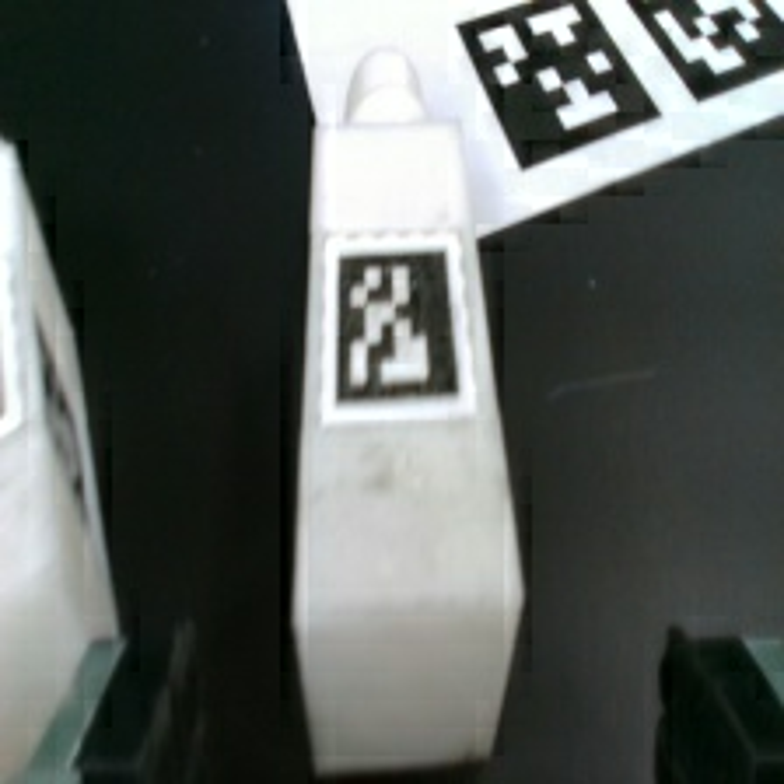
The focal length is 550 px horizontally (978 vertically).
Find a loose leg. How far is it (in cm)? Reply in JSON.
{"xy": [404, 421], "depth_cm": 8.3}
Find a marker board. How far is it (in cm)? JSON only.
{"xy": [596, 78], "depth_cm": 17.2}
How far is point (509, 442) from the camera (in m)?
0.119
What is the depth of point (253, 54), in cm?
17.4
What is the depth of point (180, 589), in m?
0.104
